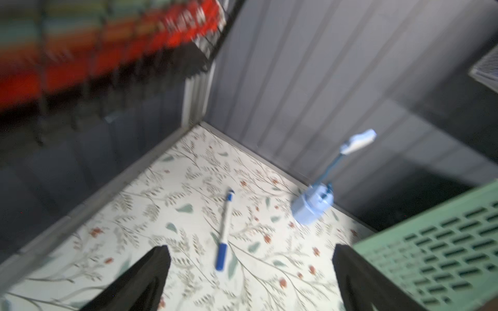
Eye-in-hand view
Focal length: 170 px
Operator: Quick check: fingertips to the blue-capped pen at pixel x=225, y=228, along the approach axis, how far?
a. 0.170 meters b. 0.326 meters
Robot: a.
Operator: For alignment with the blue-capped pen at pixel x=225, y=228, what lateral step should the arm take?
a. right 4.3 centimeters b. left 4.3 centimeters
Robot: b.
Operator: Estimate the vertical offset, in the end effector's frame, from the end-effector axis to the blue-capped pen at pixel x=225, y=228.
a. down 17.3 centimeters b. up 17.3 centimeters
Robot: a.
